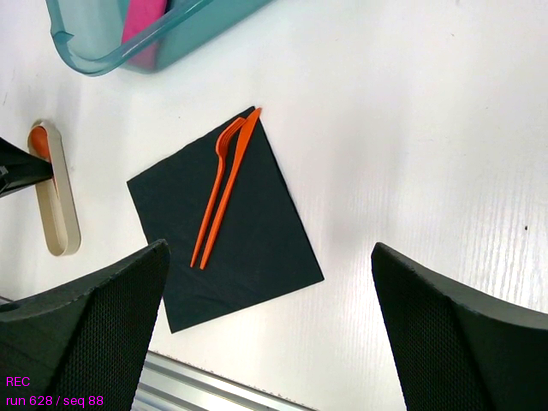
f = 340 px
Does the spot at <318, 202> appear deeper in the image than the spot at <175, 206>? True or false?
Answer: false
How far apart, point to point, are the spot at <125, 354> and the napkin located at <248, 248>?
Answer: 10.0 in
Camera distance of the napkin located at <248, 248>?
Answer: 14.1 in
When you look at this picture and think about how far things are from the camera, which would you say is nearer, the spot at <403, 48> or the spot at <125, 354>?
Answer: the spot at <125, 354>
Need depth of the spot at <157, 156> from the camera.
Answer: 16.3 in
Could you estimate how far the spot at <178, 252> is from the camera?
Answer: 15.6 in
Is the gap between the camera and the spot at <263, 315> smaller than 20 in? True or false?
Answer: true
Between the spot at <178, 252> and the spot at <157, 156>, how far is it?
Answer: 4.8 in
